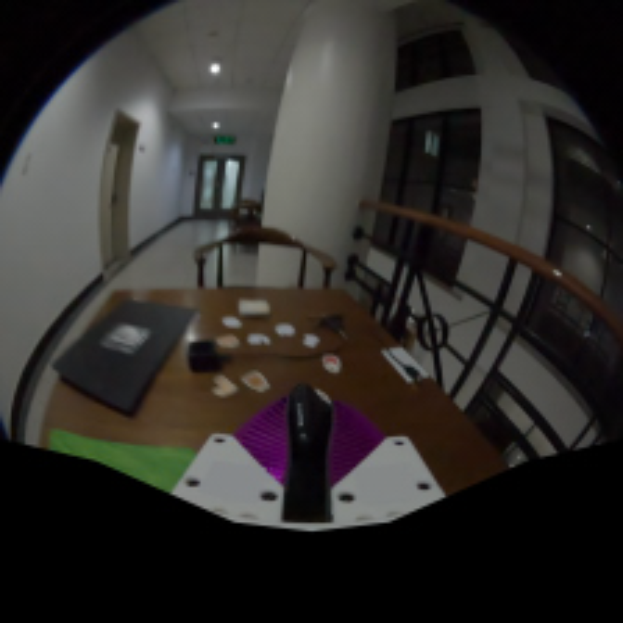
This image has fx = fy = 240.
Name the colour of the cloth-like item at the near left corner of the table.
It is bright green.
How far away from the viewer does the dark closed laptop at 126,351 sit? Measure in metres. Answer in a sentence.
The dark closed laptop at 126,351 sits about 0.32 m away.
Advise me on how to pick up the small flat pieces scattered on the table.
Pinch gently by the edges.
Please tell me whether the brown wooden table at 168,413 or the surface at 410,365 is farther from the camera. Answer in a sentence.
The surface at 410,365, it's more distant.
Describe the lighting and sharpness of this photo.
The scene is dimly lit and the image is rather soft and blurry.
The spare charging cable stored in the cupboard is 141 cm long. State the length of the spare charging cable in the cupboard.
The spare charging cable is 141 cm long.
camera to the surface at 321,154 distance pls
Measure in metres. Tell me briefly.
1.26 m or so.
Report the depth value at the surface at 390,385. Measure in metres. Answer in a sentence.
It's roughly 0.39 m from the lens.
